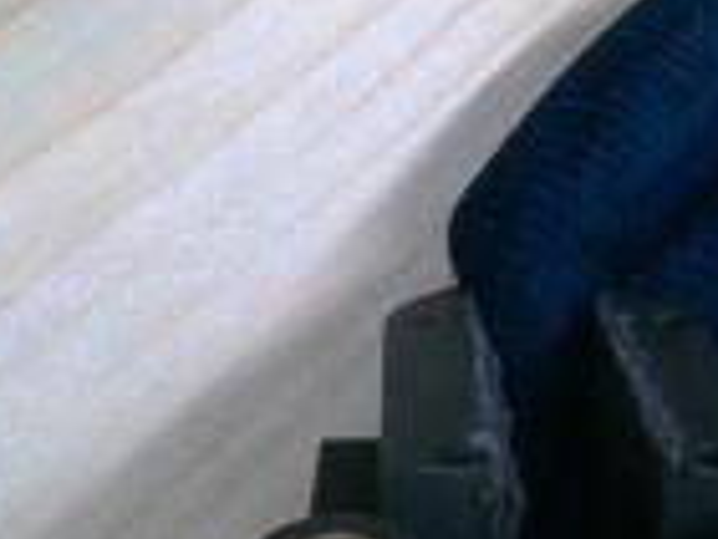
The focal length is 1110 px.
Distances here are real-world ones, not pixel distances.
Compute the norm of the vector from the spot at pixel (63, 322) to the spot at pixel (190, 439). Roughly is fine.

about 0.02 metres

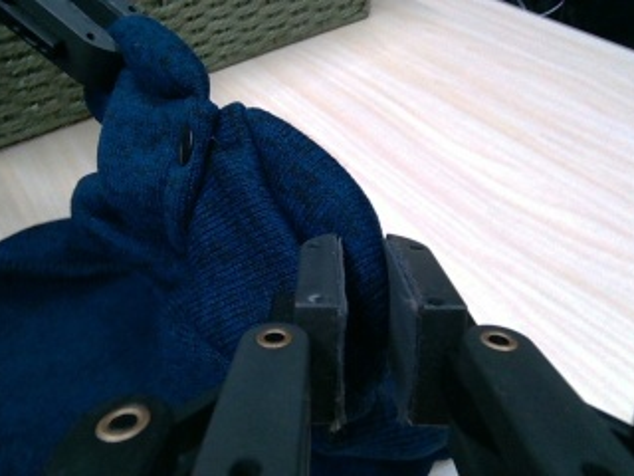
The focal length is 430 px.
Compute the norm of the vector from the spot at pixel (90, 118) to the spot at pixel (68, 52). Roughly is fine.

about 0.21 metres

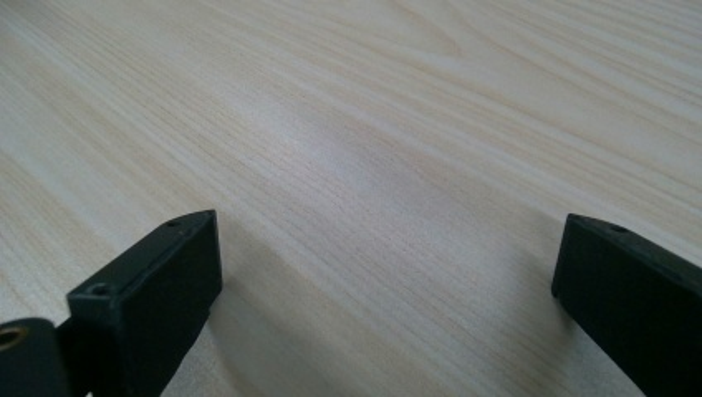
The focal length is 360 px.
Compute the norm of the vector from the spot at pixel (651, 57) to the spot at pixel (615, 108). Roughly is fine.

about 0.03 metres

